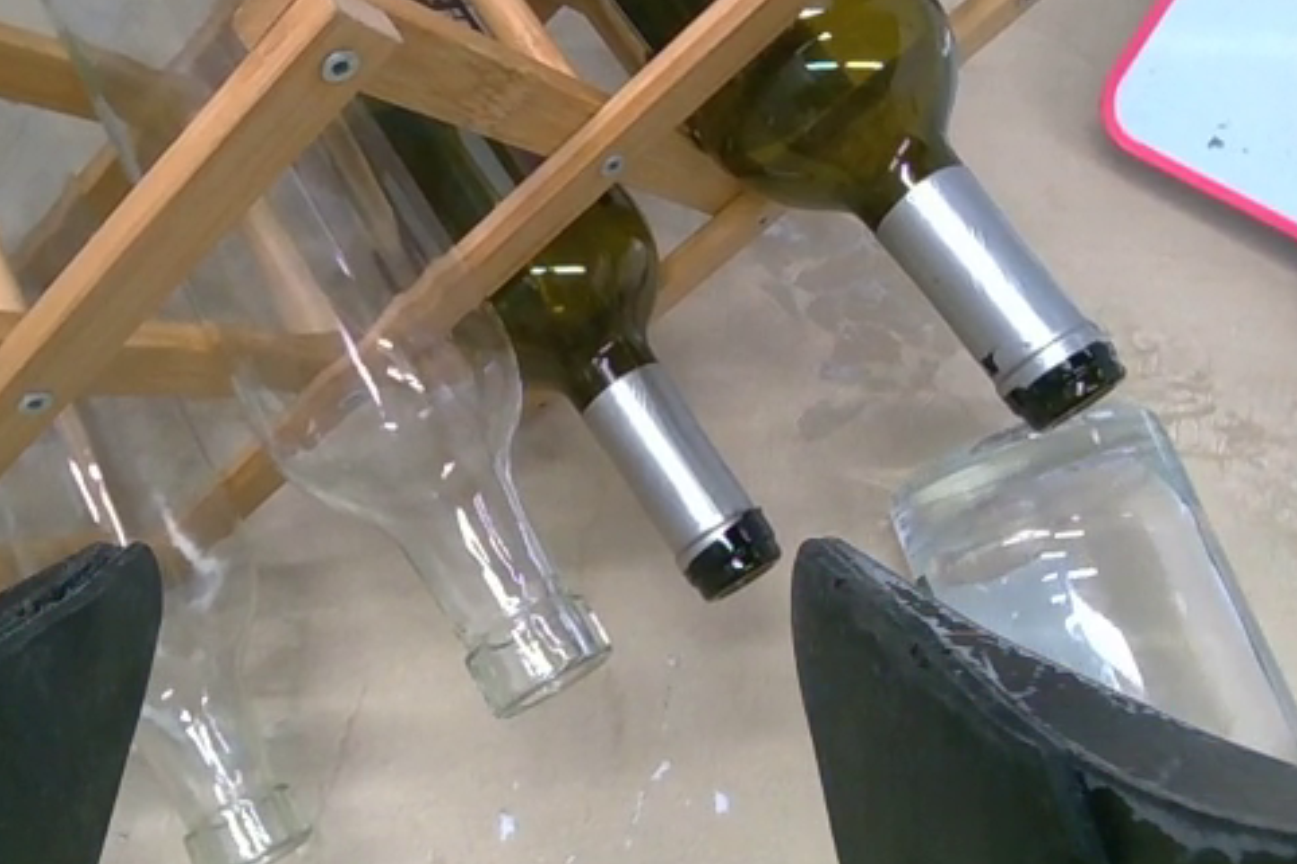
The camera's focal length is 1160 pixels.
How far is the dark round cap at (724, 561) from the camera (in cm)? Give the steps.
Real size ~ 2.7 cm
Endpoints: (693, 583), (772, 530)
Size in pixels = sqrt((772 - 693)**2 + (583 - 530)**2) = 95 px
Distance from the camera = focal length * real size / size in pixels = 1160 * 2.7 / 95 = 33.0 cm
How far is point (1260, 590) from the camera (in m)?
0.440
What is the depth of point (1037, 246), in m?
0.504
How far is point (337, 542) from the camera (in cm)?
40.7
